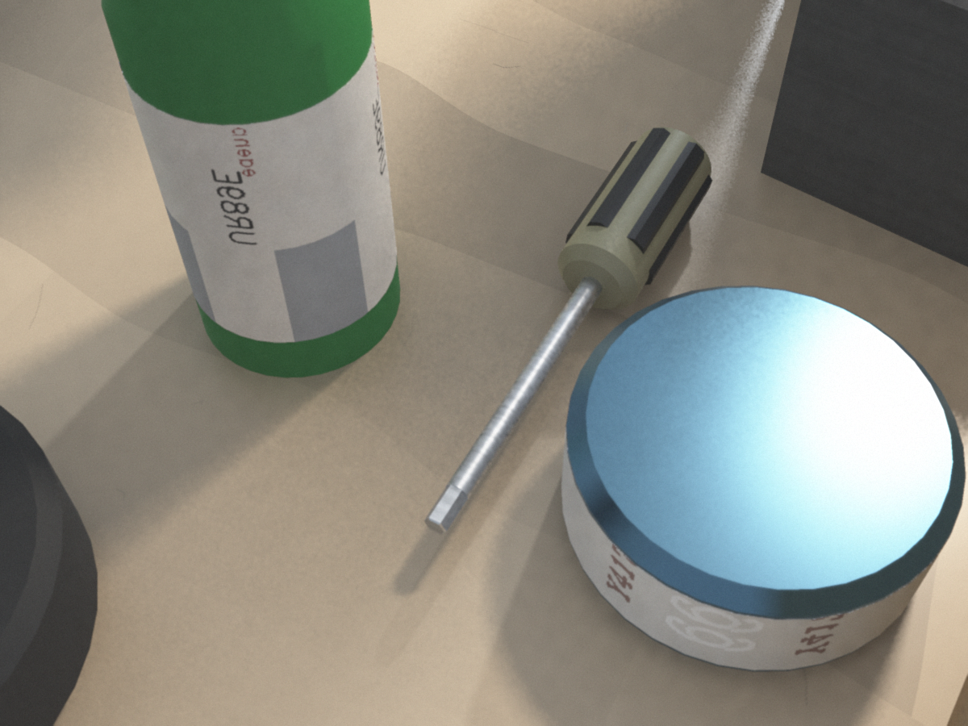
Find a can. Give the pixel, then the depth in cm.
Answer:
[758, 476], 24.9 cm

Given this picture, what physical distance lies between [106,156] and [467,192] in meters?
0.109

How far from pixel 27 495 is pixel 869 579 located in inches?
6.73

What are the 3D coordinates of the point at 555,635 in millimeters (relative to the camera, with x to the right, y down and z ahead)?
(16, 60, 266)

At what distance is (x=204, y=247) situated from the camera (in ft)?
0.902

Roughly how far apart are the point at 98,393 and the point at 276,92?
0.110 metres

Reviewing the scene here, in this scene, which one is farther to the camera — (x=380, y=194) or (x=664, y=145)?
(x=664, y=145)

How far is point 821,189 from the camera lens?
0.342m

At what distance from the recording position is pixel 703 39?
388mm

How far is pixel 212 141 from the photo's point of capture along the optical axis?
0.802ft

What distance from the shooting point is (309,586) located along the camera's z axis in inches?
10.78

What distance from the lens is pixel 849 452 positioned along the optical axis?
0.827ft

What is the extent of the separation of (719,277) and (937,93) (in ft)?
0.235

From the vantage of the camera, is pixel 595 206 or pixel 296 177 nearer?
pixel 296 177

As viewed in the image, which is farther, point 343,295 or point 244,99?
point 343,295

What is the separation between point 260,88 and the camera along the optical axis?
0.234m

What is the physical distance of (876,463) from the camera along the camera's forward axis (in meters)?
0.251

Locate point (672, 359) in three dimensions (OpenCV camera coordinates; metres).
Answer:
(0.042, -0.001, 0.267)
